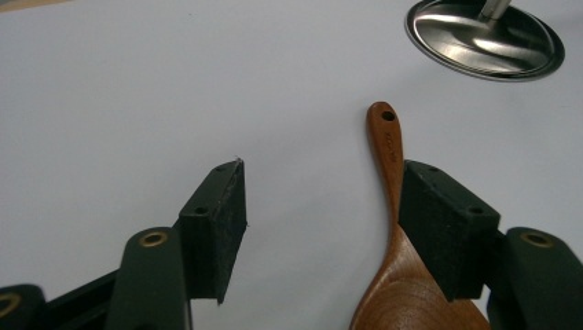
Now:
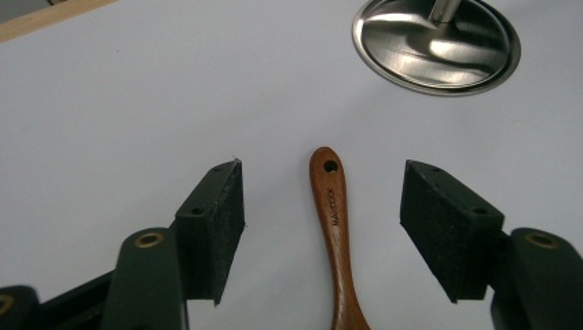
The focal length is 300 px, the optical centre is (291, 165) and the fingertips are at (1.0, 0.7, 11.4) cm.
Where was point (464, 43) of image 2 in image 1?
[509, 43]
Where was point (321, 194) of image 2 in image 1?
[378, 136]
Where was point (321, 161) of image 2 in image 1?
[378, 111]
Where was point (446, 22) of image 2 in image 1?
[495, 19]
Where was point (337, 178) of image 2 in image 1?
[394, 125]
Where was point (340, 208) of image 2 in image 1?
[397, 148]
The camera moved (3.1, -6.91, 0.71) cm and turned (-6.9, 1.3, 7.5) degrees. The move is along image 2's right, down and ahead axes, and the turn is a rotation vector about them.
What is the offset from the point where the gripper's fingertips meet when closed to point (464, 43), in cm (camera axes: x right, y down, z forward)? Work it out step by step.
In image 1: (509, 43)
Lens distortion: small
With the camera's turn undone = (509, 43) rotated by (6.9, -1.3, -7.5) degrees = (491, -28)
Parallax in y = -28 - 43 = -71 px
Pixels from centre = -28 - 165 = -193 px
Depth = (focal length * move down - pixels from centre * move ahead) / parallax = (300 * (-6.91) - (-193) * 0.71) / (-71) = (-2073 - (-137.03)) / (-71) = -1935.97 / (-71) = 27.3 cm
Right of the camera ~ 15.9 cm
Down from the camera ~ -11.2 cm
From the fingertips = (right, down, depth) - fingertips = (15.9, -11.2, 27.3) - (1.0, 0.7, 11.4) = (14.9, -11.9, 15.9) cm
Between the fingers? no
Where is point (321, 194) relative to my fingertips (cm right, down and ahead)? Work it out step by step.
In image 1: (378, 136)
Lens distortion: small
With the camera's turn undone = (378, 136) rotated by (6.9, -1.3, -7.5) degrees = (365, 88)
Parallax in y = 88 - 194 = -106 px
Pixels from centre = 88 - 165 = -77 px
Depth = (focal length * move down - pixels from centre * move ahead) / parallax = (300 * (-6.91) - (-77) * 0.71) / (-106) = (-2073 - (-54.67)) / (-106) = -2018.33 / (-106) = 19.0 cm
Right of the camera = (x - centre x) * depth / focal length = (321 - 291) * 19.0 / 300 = 1.9 cm
Down from the camera = (y - centre y) * depth / focal length = (194 - 165) * 19.0 / 300 = 1.8 cm
From the fingertips = (right, down, depth) - fingertips = (1.9, 1.8, 19.0) - (1.0, 0.7, 11.4) = (0.9, 1.1, 7.6) cm
Between the fingers? no
